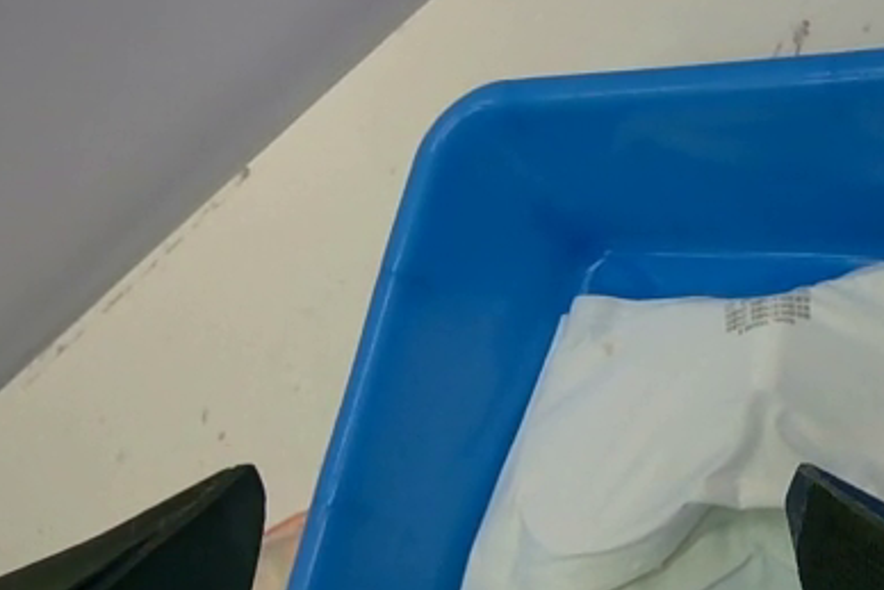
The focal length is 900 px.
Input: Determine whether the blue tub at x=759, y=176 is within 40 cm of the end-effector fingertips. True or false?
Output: True.
